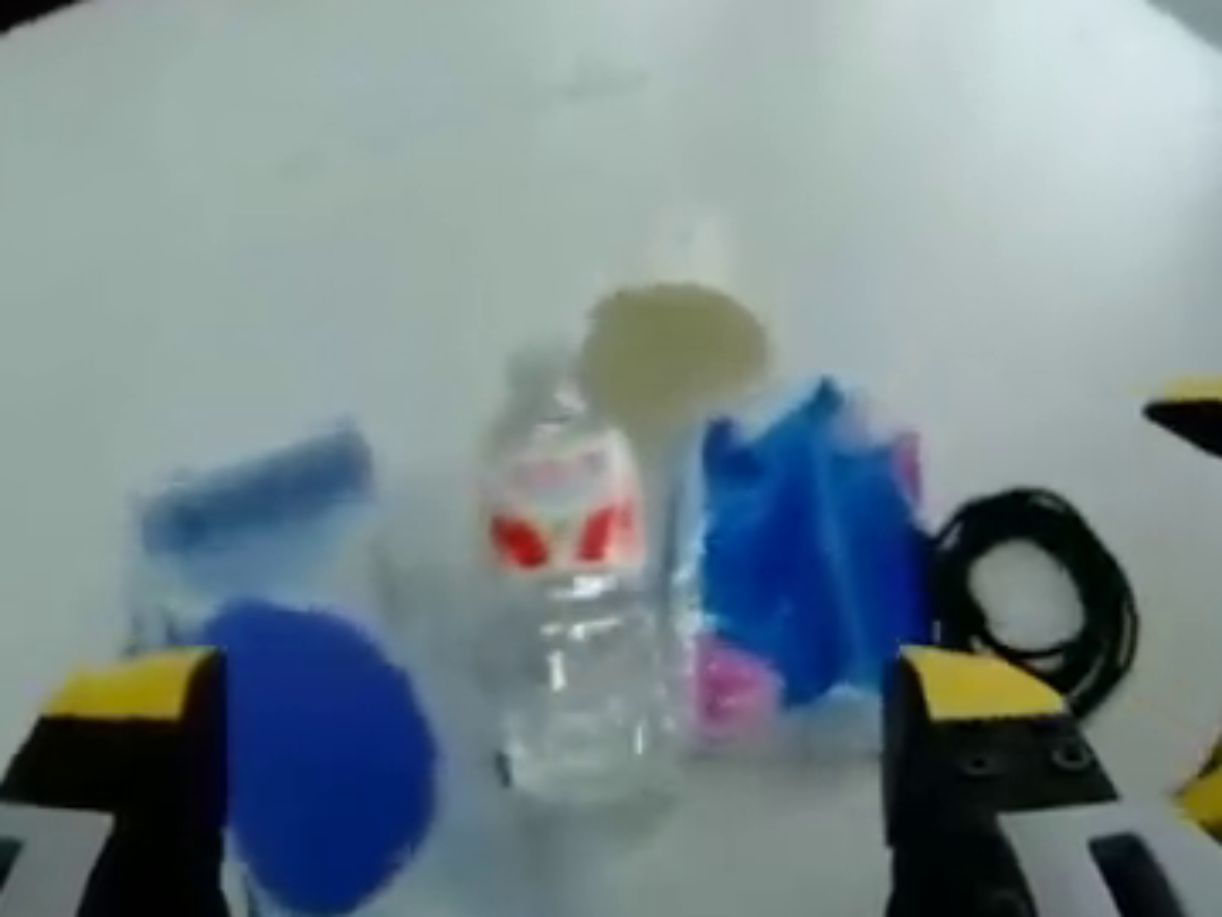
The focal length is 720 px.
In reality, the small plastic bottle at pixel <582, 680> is 4 cm wide.
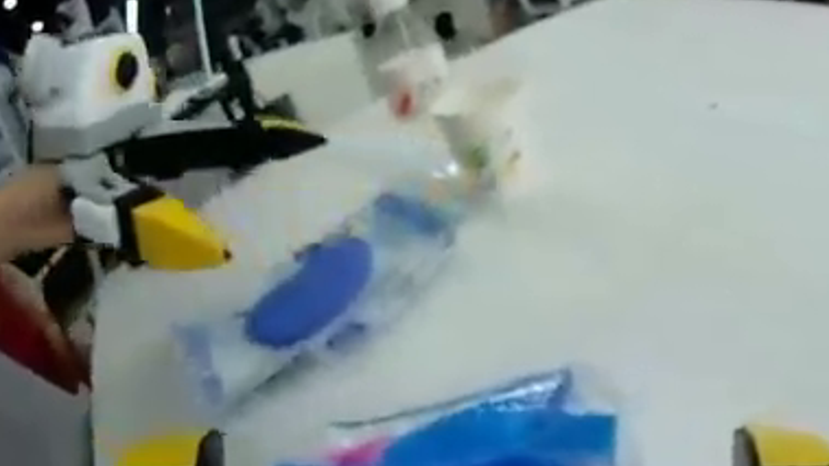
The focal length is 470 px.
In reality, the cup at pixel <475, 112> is 6 cm wide.
